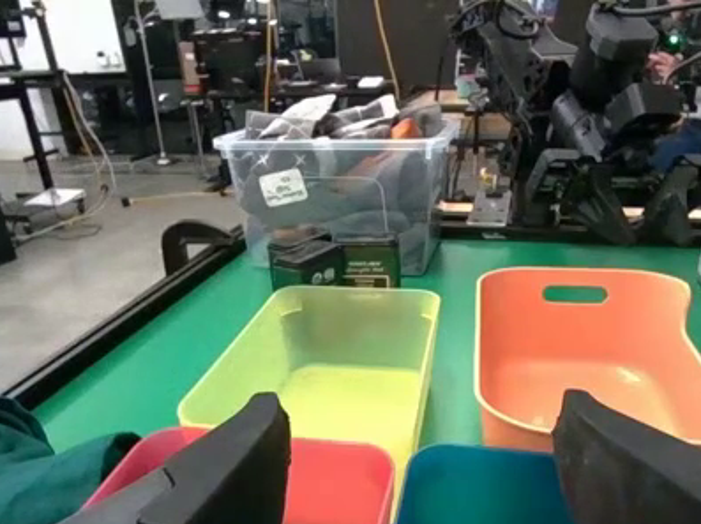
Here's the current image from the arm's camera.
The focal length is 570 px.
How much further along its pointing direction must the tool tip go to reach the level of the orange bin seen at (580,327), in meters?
0.312
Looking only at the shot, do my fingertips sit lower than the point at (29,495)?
no
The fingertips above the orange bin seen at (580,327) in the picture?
no
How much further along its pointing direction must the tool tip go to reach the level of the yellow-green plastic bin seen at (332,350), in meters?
0.330
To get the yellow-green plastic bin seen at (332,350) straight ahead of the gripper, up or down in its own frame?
down
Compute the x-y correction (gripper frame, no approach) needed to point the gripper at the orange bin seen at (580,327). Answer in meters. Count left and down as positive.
(-0.150, +0.094)
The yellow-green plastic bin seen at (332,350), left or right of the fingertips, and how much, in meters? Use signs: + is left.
+0.039
